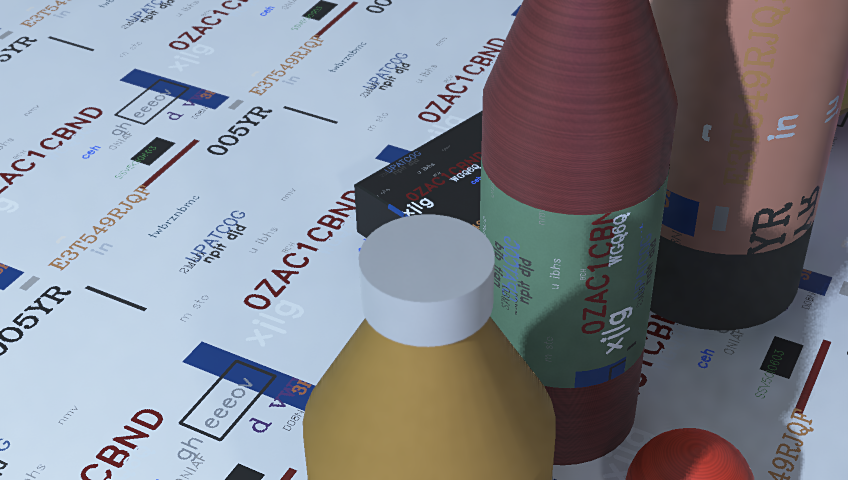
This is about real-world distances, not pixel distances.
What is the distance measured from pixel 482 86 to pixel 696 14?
230 mm

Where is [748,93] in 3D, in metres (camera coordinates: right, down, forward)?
(0.112, -0.051, 0.437)

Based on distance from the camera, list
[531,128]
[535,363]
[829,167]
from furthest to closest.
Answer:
[829,167], [535,363], [531,128]

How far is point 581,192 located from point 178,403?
7.52 inches

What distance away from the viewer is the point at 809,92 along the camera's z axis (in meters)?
0.439

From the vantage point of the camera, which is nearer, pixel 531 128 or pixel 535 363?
pixel 531 128

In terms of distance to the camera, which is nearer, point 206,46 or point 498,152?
point 498,152

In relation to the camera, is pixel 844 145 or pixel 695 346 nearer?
pixel 695 346

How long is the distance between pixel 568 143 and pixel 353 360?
11.0 cm

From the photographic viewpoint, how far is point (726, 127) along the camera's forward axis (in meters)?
0.447

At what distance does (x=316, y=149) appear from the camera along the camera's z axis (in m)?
0.608

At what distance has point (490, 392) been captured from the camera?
0.287m

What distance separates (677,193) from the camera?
0.475 metres

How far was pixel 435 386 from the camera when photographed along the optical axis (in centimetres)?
28.1

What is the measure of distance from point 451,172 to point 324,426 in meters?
0.260

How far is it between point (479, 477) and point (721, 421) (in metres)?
0.208

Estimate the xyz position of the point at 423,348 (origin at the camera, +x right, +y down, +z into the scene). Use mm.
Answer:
(0, 24, 278)

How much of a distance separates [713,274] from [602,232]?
0.119 m

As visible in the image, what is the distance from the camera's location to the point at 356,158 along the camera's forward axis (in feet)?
1.976

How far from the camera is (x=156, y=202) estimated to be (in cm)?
57.8

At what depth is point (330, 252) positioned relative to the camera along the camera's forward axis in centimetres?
54.9

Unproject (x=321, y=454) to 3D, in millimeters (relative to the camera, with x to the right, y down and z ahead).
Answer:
(-24, 51, 298)

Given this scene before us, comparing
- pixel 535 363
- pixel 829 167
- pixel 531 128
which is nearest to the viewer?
pixel 531 128
